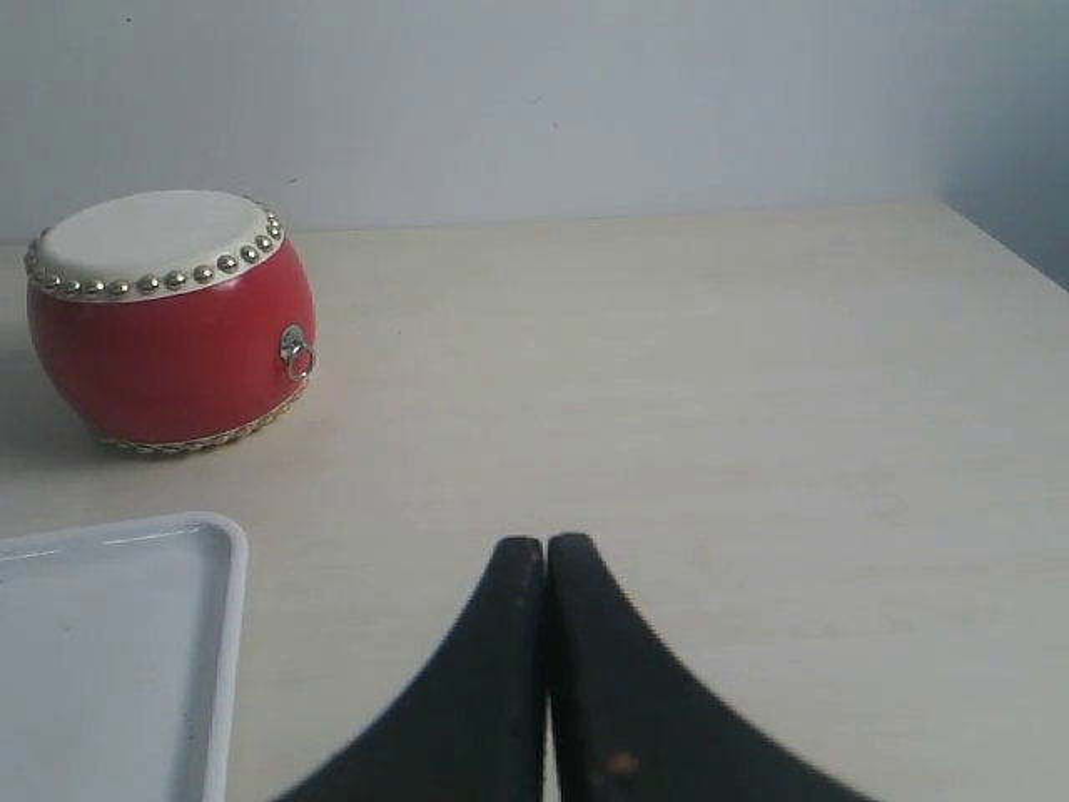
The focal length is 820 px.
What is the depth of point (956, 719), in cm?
30.3
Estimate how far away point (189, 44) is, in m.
0.596
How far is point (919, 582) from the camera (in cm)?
35.6
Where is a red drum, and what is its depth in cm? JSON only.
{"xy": [167, 316], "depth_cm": 38.4}
